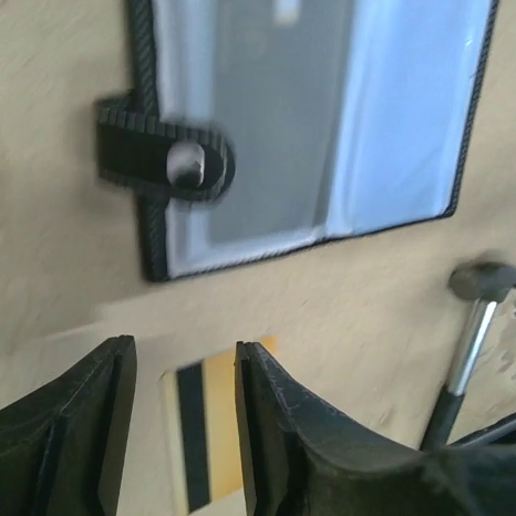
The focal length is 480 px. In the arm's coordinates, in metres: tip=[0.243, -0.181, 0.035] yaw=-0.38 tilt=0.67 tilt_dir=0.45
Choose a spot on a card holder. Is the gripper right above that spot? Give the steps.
Card holder: at (286, 133)
Going straight down, the gripper lands at: (150, 312)
Offset right in the image ≈ 0.046 m
Offset up in the image ≈ 0.062 m
Image right, in the arm's axes = (cos(yaw), sin(yaw)) = (cos(-0.38), sin(-0.38)) = (0.929, -0.371)
Image up, in the arm's axes = (-sin(yaw), cos(yaw)) = (0.371, 0.929)
Move = offset right × image right + offset up × image up = 0.046 × (0.929, -0.371) + 0.062 × (0.371, 0.929) = (0.066, 0.041) m
Target = tip + move = (0.243, -0.181) + (0.066, 0.041) = (0.309, -0.140) m
Distance to move = √(0.066² + 0.041²) = 0.078 m
Lined up (within 0.02 m)? 0.078 ≥ 0.02, so no
